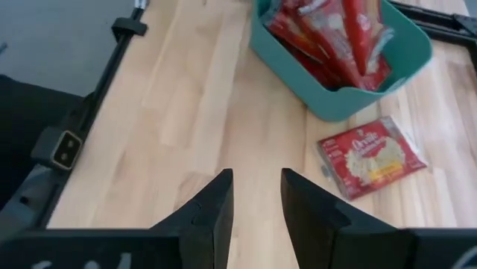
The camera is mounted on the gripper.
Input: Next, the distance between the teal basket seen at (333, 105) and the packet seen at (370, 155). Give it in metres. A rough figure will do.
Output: approx. 0.11 m
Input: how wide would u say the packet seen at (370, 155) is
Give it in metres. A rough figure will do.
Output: approx. 0.10 m
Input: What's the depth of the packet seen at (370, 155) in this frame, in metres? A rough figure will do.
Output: approx. 0.39 m
